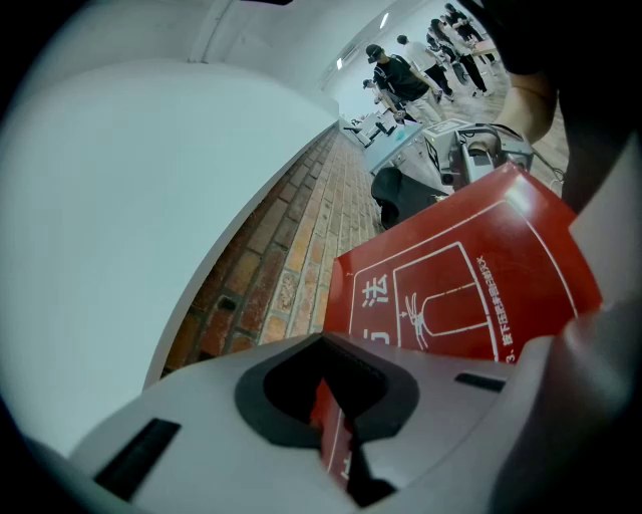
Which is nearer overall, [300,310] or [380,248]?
[380,248]

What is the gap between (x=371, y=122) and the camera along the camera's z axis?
213.8 cm

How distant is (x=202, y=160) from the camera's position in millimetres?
221

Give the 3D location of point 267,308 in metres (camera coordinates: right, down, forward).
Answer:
(-0.120, 0.116, 0.326)

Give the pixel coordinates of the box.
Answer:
[460,292]

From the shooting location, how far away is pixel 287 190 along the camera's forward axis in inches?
21.96

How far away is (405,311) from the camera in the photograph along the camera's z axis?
0.098 metres

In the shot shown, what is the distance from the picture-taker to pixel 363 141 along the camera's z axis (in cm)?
223.7

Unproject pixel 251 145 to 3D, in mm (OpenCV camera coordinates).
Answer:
(-184, -306, 331)

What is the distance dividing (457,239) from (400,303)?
0.215ft

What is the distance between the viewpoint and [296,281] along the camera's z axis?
1.333ft

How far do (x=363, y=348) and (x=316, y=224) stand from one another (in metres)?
0.526

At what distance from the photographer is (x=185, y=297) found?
149mm

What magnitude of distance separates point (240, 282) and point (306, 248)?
233 millimetres

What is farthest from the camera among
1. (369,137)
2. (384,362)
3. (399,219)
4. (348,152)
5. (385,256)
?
(369,137)

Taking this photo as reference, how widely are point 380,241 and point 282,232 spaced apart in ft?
1.201

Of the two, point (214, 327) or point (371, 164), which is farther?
point (371, 164)

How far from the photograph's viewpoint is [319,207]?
63.5 cm
